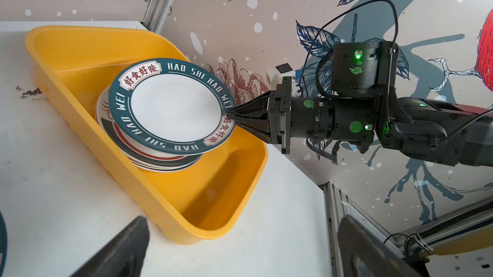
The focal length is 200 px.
Question: Need the vertical delta between the gripper's pointing axis and the bin at x=84, y=39 in gripper coordinates. No need to be exact. Say it as you would aloud.
Answer: Up by four centimetres

Question: How far would the fingers have to move in a straight line to touch the lettered plate at x=172, y=107? No need to be exact. Say it as you would aloud.
Answer: Twenty-four centimetres

Question: What's the along-axis gap between the gripper tips and the bin at x=84, y=39? No need to be exact. Say it as you would aloud.
Answer: Twenty-seven centimetres

Question: Which direction and how far sideways to align the fingertips with the bin at x=84, y=39? No need to be exact. Say it as you would aloud.
Answer: Left by twenty-five centimetres

